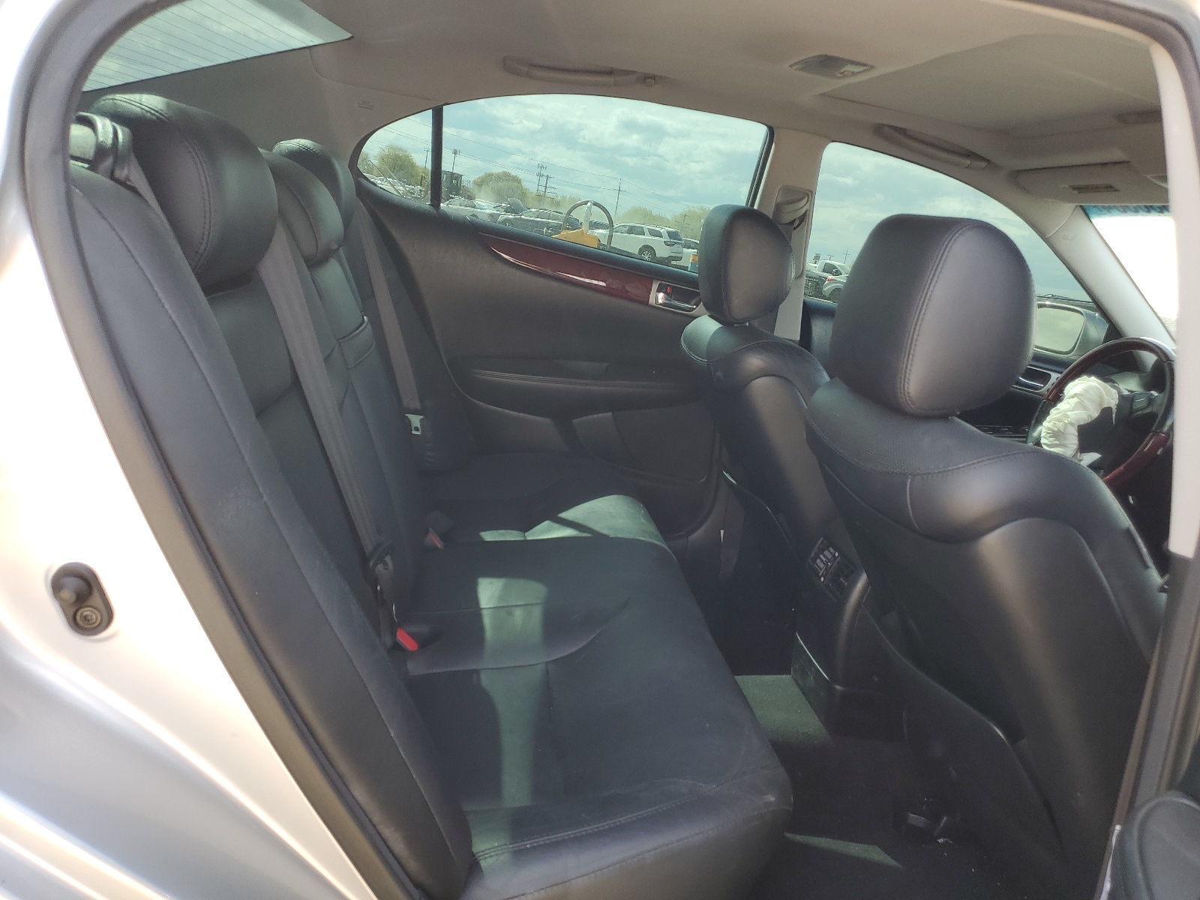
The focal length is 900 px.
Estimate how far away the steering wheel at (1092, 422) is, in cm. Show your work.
Endpoints: (1152, 338), (1083, 465)
Actual size ~ 30.5 cm
Size in the image = sqrt((1152 - 1083)**2 + (465 - 338)**2) = 145 px
Distance from the camera = focal length * actual size / size in the image = 900 * 30.5 / 145 = 189.3 cm
